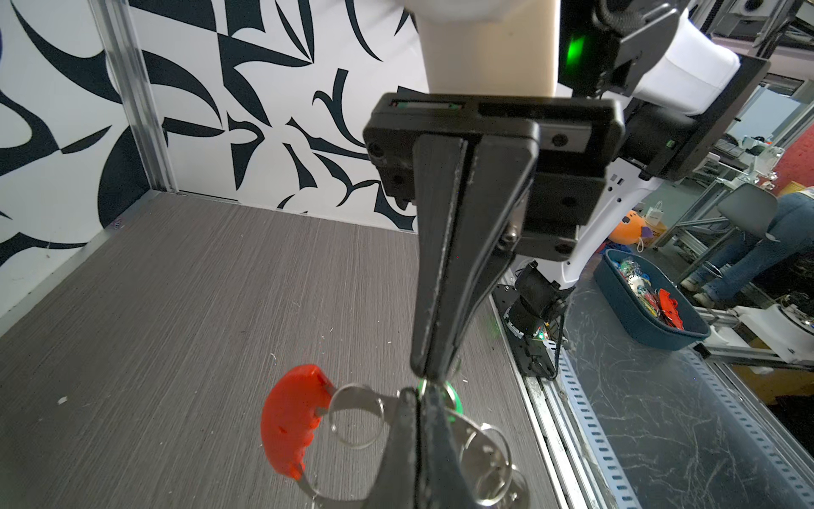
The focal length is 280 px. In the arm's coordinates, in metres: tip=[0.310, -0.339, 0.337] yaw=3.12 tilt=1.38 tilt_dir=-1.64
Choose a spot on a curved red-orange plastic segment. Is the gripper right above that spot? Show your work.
Curved red-orange plastic segment: pixel (301, 393)
Where the gripper would land: (415, 407)
Error right in the image ≈ -0.043 m
Error up in the image ≈ 0.021 m
Image right, in the arm's axes = (cos(yaw), sin(yaw)) = (cos(3.12), sin(3.12)) = (-1.000, 0.022)
Image up, in the arm's axes = (-sin(yaw), cos(yaw)) = (-0.022, -1.000)
Move = error right · image right + error up · image up = -0.043 · (-1.000, 0.022) + 0.021 · (-0.022, -1.000) = (0.043, -0.022) m
New position = tip + move = (0.310, -0.339) + (0.043, -0.022) = (0.353, -0.361) m
Length of the move = √(0.043² + (-0.022)²) = 0.048 m
Lined up (within 0.02 m)? 0.048 ≥ 0.02, so no
